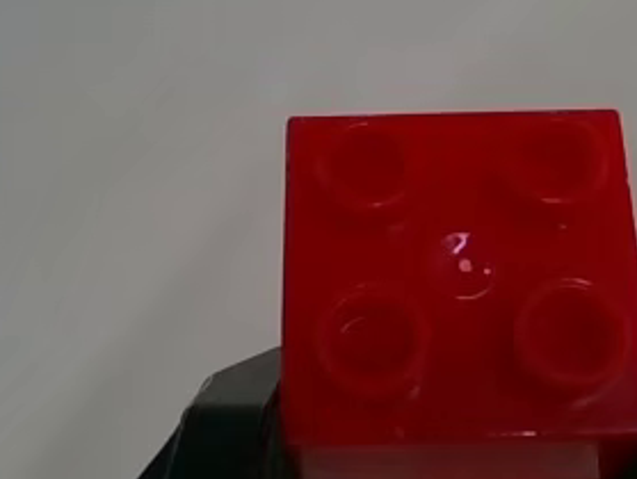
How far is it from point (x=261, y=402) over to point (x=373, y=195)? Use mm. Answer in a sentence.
The direct distance between point (x=261, y=402) and point (x=373, y=195) works out to 21 millimeters.
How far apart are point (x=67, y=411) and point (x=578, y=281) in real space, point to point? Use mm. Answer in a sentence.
distance from point (x=67, y=411) to point (x=578, y=281) is roughly 88 millimeters
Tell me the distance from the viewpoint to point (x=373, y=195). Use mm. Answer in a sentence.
Seen from the camera, point (x=373, y=195) lies at a depth of 82 millimeters.
